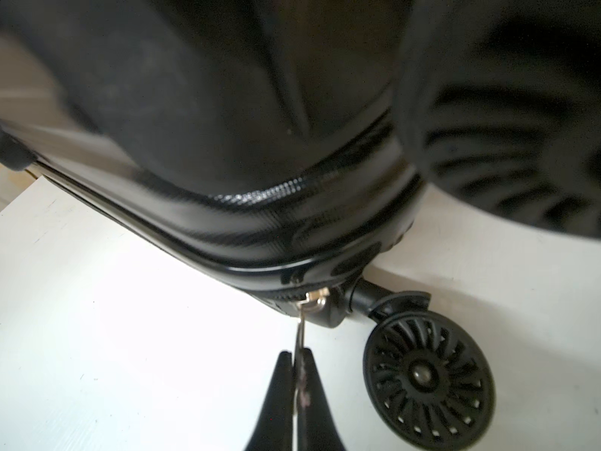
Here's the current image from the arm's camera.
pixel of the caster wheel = 427,374
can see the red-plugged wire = False
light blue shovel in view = False
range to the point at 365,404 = 14.8 cm
